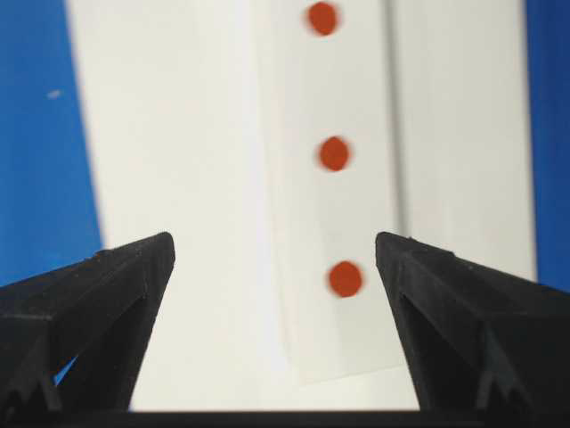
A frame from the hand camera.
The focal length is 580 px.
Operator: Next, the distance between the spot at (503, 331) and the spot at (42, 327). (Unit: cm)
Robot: 6.7 cm
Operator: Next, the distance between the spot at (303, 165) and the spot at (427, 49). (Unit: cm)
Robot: 8.8 cm
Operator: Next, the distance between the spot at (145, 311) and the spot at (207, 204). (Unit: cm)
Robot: 15.7 cm
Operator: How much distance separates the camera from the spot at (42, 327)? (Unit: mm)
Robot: 84 mm
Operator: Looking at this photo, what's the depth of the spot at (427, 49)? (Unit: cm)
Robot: 29.8 cm
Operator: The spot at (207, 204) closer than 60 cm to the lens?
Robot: yes
